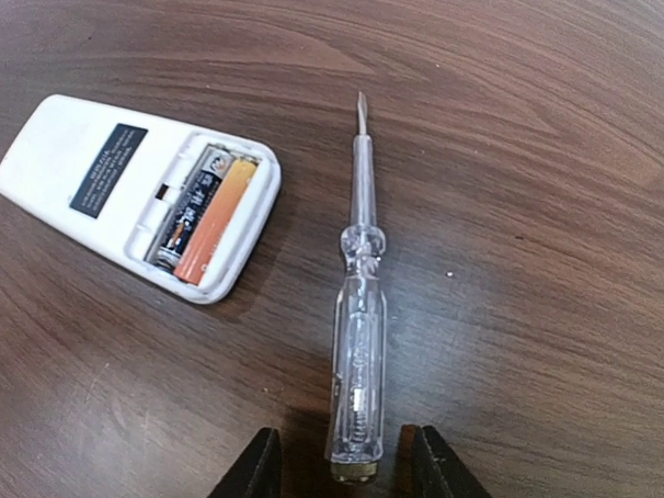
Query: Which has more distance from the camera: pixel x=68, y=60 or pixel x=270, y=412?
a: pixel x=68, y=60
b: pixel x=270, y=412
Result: a
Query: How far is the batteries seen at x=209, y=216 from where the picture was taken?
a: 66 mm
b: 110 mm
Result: b
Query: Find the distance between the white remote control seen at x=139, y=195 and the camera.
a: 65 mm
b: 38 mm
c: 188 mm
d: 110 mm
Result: d
